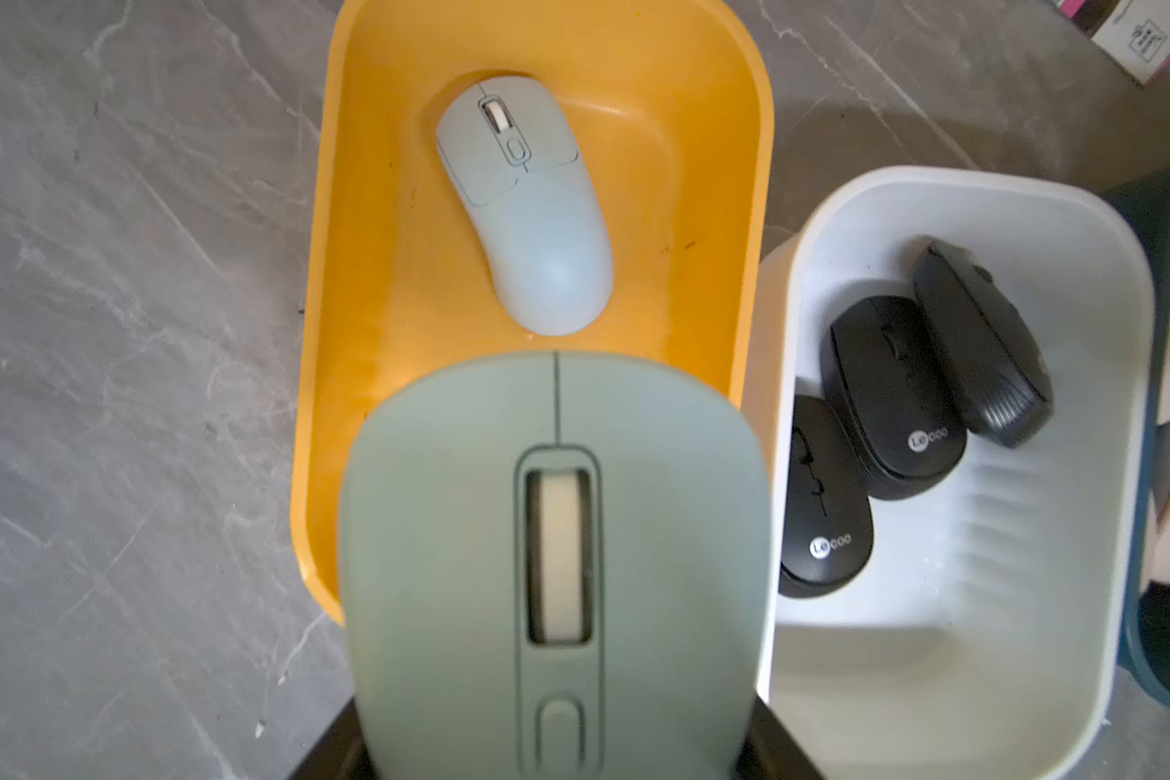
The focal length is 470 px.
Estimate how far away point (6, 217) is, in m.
0.21
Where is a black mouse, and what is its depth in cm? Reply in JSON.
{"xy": [885, 388], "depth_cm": 22.9}
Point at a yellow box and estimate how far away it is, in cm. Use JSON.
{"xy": [650, 72], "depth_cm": 20.9}
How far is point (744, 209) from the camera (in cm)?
18.7
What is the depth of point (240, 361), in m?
0.23
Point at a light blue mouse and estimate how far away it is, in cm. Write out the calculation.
Location: (505, 138)
Edges: (475, 227), (590, 181)
Size in the image = √((590 − 475)² + (227 − 181)²) = 124 px
Actual size ≈ 5.3 cm
Distance = focal length × actual size ÷ size in the image = 470 × 5.3 ÷ 124 = 20.1 cm
